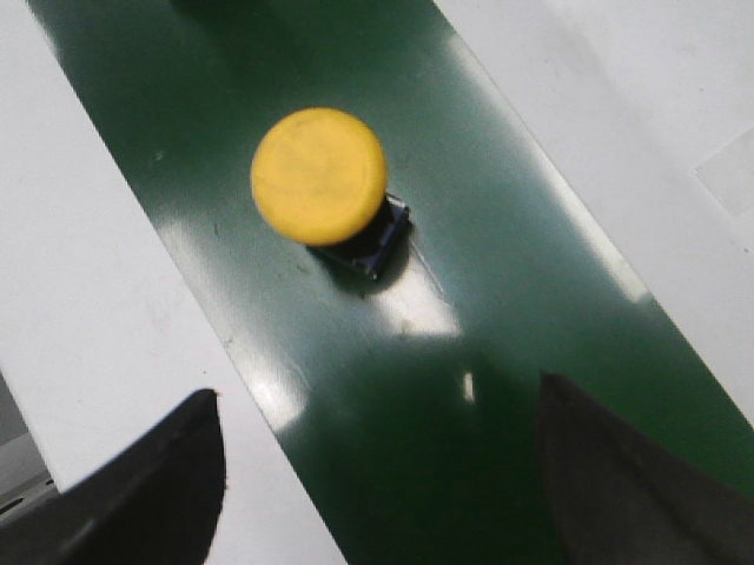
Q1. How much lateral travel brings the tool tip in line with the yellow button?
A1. Something like 1.8 centimetres left.

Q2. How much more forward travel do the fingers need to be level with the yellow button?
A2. I'd say 5.8 centimetres.

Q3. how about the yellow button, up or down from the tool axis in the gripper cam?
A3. Up, toward the yellow button.

